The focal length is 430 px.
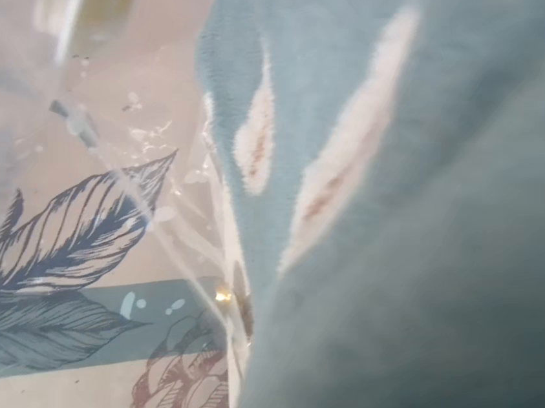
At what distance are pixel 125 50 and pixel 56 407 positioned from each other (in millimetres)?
374

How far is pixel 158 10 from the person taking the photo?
20.44 inches

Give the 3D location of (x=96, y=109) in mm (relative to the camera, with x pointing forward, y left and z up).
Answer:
(496, 188, 92)

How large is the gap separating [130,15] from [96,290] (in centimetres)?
28.4

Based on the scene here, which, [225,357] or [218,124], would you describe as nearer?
[218,124]

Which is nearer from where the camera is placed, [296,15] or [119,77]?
[296,15]

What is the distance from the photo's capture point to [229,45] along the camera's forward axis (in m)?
0.253

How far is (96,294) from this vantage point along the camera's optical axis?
48.9 centimetres

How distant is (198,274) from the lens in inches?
20.77

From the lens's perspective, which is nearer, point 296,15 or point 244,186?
point 296,15

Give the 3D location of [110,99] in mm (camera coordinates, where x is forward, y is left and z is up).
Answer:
(501, 175, 103)

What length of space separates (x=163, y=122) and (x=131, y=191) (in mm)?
83

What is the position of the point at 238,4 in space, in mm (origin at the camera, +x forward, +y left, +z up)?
(237, 16, 94)

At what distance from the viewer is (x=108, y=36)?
0.502m

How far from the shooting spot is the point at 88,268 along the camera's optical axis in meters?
0.488

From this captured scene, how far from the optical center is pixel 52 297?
0.476 metres

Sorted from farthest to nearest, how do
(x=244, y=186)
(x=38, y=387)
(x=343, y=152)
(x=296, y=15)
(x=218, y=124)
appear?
1. (x=38, y=387)
2. (x=218, y=124)
3. (x=244, y=186)
4. (x=296, y=15)
5. (x=343, y=152)

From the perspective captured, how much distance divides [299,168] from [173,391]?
446mm

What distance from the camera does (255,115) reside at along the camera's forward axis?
8.69 inches

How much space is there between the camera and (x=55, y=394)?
0.473 meters

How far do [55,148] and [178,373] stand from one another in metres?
0.272

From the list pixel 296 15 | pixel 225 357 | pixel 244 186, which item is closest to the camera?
pixel 296 15

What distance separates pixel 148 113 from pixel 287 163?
38.9 cm
